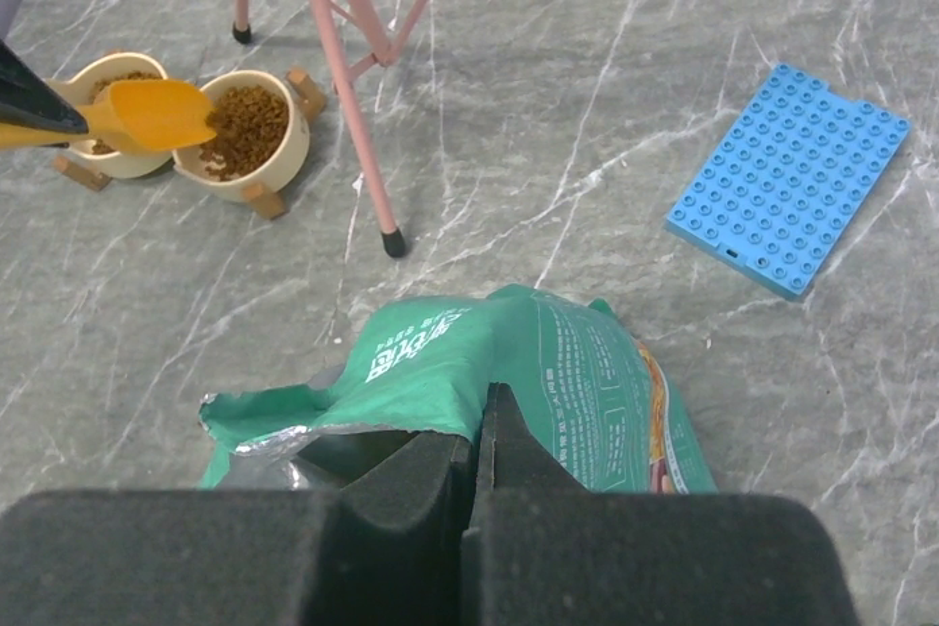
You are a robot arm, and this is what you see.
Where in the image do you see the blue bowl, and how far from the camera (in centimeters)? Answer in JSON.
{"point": null, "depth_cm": null}
Any blue studded plate in view? Answer in JSON.
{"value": true}
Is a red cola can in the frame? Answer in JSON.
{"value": false}
